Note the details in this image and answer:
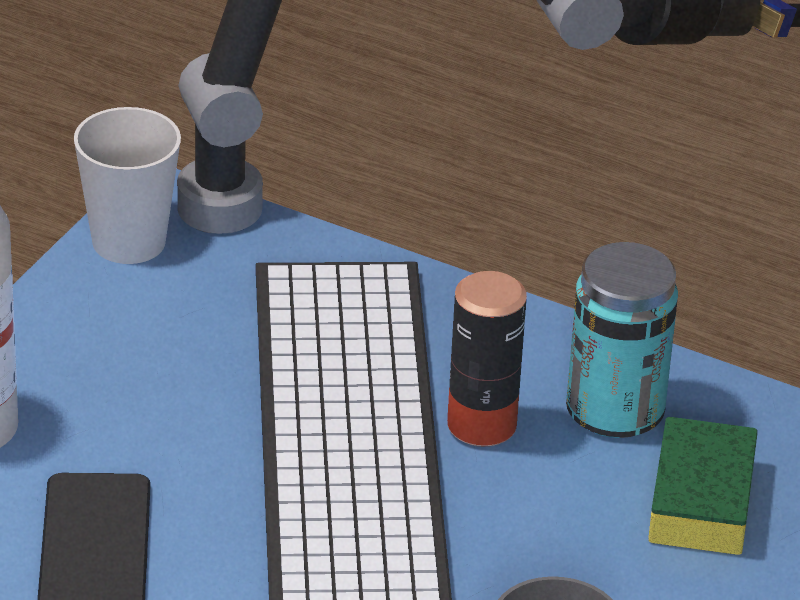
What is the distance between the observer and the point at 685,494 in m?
2.50

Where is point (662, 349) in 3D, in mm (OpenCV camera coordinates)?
(196, 37, 2552)

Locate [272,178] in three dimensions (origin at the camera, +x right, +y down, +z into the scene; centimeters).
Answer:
(-15.8, -15.0, 421.6)

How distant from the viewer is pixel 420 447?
255.5cm

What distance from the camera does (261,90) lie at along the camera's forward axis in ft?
14.32

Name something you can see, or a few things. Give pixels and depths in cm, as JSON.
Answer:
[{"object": "keyboard", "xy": [348, 434], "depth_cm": 256.8}, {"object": "jar", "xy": [622, 340], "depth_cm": 253.2}]

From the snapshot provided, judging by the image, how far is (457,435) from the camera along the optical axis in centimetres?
258.3

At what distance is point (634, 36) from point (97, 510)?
58.6cm

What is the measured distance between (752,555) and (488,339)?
0.25 metres

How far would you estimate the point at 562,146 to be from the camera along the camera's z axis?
429.2cm

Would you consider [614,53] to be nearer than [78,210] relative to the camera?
No

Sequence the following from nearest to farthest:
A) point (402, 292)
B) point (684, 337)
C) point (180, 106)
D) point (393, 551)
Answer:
1. point (393, 551)
2. point (402, 292)
3. point (684, 337)
4. point (180, 106)

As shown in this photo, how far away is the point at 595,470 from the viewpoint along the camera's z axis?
2568mm

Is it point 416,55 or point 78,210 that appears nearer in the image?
point 78,210

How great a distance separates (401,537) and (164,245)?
40.7 centimetres

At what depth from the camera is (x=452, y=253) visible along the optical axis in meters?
4.11

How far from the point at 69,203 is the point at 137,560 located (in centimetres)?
174.2

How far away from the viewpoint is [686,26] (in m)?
2.71
